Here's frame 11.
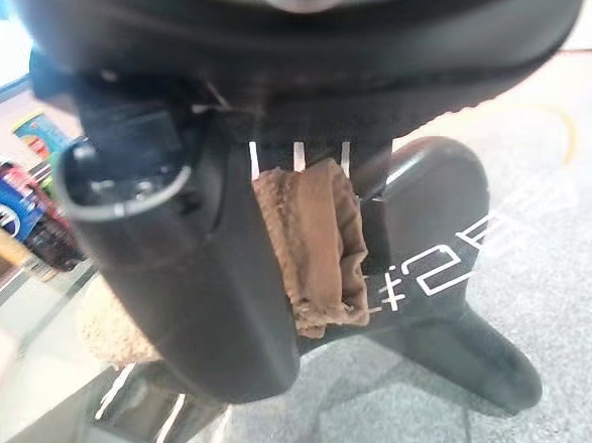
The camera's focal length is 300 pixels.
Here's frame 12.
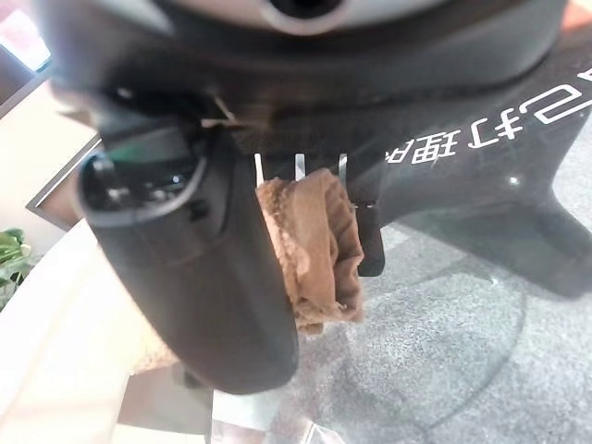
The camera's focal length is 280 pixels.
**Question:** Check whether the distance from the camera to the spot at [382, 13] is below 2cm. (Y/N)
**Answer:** N.

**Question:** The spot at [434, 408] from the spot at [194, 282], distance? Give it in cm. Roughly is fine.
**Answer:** Around 41cm.

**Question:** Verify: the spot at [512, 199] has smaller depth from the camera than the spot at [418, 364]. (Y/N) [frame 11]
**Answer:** Y.

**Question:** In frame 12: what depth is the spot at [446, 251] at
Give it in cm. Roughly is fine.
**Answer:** Around 47cm.

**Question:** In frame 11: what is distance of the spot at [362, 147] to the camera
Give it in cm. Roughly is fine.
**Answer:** Around 9cm.

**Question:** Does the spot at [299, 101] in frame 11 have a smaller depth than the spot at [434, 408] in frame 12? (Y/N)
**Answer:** Y.

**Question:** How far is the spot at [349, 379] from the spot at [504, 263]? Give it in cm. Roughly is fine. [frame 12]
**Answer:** Around 29cm.

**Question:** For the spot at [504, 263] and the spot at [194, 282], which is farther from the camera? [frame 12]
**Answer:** The spot at [504, 263].

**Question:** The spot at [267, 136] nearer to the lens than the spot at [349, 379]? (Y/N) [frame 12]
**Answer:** Y.

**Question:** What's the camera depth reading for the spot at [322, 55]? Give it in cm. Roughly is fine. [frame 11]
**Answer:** Around 5cm.

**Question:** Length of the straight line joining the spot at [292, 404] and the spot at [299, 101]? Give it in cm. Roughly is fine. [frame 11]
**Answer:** Around 51cm.

